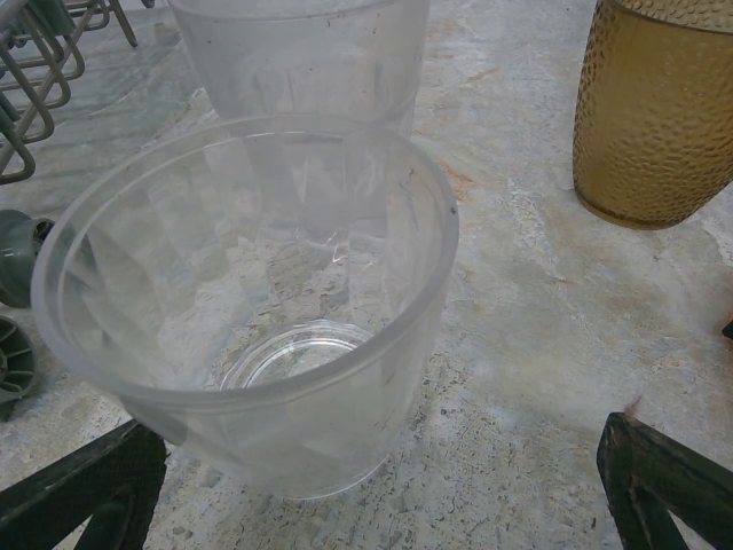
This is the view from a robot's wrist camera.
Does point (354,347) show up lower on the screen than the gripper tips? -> No.
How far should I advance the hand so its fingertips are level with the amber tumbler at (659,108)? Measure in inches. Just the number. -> 3.1
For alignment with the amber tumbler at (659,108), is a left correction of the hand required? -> No.
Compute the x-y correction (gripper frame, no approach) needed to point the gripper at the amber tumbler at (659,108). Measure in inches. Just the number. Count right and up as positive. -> [3.5, 2.3]
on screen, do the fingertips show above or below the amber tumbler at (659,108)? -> Below.
